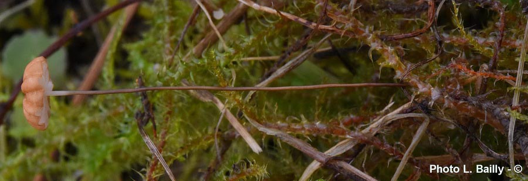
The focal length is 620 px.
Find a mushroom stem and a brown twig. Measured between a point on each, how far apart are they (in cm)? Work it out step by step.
Mushroom stem: pixel (227, 89), depth ~ 6.8 cm
Brown twig: pixel (227, 116), depth ~ 7.4 cm
Offset in the image plane ~ 0.3 cm
Depth offset = 7.4 - 6.8 = 0.6 cm
Distance = sqrt(offset in the image plane**2 + depth offset**2) = sqrt(0.3**2 + 0.6**2) = 0.7 cm
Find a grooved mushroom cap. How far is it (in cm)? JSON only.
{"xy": [37, 93], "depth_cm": 6.5}
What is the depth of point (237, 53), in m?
0.074
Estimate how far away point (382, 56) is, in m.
0.068
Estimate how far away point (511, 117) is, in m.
0.061
